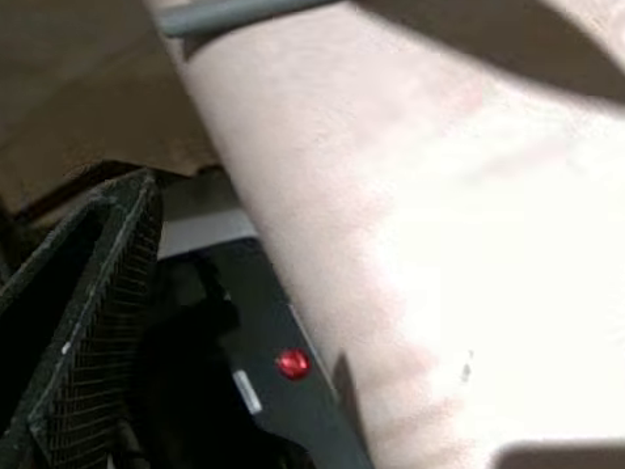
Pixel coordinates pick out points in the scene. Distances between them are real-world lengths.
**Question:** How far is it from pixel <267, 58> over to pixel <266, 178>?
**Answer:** My estimate is 41 mm.

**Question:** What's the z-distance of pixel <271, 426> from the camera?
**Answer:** Close to 791 mm.

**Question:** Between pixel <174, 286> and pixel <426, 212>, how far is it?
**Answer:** 644 mm

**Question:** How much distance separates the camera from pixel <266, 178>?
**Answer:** It's 282 mm away.

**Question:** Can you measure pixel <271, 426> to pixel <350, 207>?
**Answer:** Estimated: 557 mm.

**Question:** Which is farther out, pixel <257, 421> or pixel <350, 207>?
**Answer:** I think pixel <257, 421>.

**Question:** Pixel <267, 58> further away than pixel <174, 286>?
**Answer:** No.

